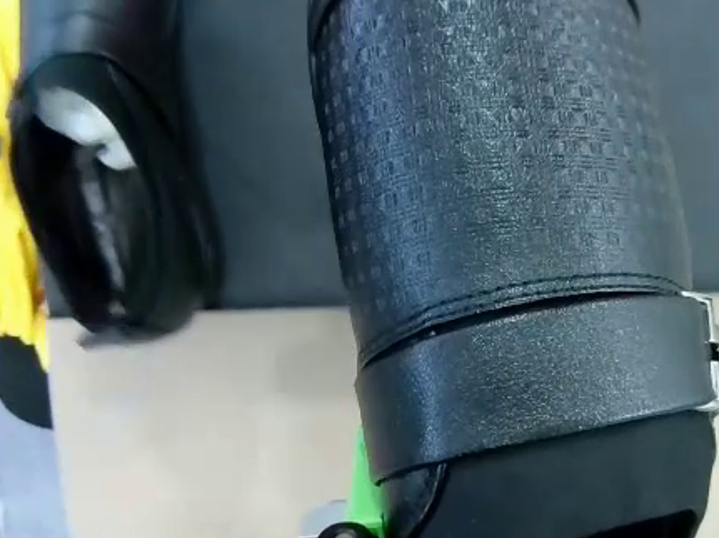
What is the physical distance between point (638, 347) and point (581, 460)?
0.019 metres

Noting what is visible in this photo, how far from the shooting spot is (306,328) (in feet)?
1.257

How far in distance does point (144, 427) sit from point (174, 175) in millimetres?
213

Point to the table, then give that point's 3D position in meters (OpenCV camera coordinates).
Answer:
(192,437), at (-0.114, 0.112, 0.388)

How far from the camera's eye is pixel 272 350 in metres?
0.384

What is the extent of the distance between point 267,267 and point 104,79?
5.34 inches

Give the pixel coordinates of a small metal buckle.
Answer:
[713,362]

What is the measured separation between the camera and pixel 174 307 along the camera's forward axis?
10.14 inches

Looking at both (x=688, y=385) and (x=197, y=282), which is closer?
(x=688, y=385)

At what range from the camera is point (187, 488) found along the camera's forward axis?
0.388 metres

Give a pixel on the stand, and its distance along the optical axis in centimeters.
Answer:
(259, 104), 29.9 centimeters

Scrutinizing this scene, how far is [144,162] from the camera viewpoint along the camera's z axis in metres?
0.228

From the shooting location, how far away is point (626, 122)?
0.307ft

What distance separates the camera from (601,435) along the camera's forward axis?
0.265ft

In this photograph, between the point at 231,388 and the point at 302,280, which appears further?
the point at 231,388

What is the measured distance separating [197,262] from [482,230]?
21.3 centimetres

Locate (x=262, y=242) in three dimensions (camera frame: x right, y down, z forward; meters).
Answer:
(-0.051, -0.014, 0.316)

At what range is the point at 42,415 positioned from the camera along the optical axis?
0.910 m

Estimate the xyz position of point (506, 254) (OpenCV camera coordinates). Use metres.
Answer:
(0.022, -0.002, 0.088)

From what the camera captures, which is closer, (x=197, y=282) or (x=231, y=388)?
(x=197, y=282)

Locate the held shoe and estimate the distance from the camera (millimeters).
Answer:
(492,170), 91 millimeters
